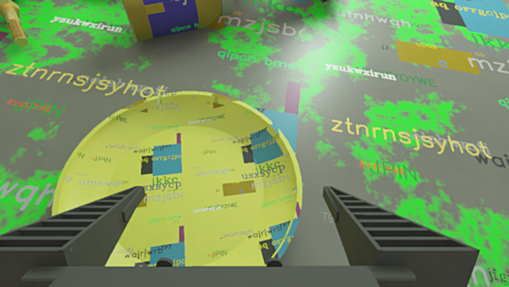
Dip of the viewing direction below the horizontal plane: 56 degrees
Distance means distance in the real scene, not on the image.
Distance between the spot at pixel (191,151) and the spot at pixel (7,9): 9 in
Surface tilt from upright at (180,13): 16 degrees
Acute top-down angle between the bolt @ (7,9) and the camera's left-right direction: 54 degrees
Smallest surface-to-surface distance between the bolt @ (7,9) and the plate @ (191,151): 5 in
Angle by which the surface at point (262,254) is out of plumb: 56 degrees
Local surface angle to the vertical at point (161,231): 90 degrees
